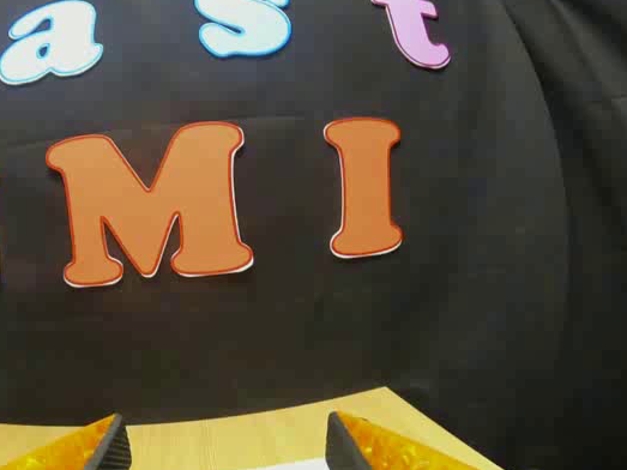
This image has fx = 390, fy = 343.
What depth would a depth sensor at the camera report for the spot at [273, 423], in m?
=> 0.723 m.
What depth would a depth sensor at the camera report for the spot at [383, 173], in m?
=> 0.827 m.
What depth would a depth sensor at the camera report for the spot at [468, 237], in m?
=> 0.929 m.
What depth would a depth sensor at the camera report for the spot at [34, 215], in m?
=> 0.608 m.
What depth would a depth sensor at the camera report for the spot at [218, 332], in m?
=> 0.757 m.
